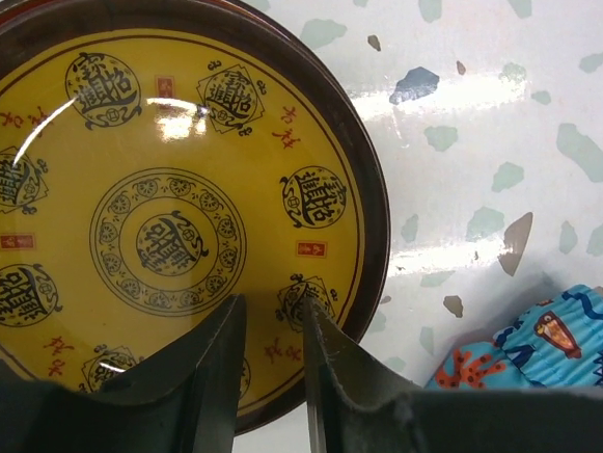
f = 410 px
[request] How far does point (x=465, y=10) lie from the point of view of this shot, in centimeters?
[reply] 14.9 centimeters
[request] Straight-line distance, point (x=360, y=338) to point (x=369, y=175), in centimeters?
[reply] 5.9 centimeters
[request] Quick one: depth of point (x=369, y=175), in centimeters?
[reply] 13.5 centimeters
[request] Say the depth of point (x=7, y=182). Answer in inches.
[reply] 5.0 inches
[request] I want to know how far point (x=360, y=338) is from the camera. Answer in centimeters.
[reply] 14.7 centimeters
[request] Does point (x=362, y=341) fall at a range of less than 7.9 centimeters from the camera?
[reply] no
